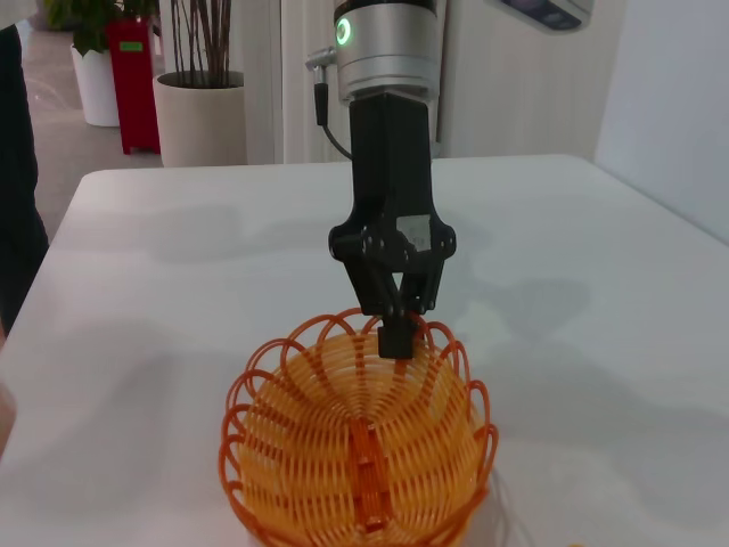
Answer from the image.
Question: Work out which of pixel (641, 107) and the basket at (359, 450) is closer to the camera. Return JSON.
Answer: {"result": "basket at (359, 450)"}

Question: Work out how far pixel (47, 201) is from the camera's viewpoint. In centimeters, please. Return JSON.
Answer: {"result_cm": 258.7}

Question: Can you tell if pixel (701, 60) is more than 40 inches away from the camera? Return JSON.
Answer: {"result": false}

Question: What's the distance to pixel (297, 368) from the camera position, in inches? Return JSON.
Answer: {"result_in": 15.2}

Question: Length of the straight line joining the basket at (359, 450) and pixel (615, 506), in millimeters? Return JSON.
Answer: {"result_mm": 128}

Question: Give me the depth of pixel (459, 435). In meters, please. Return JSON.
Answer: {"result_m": 0.349}

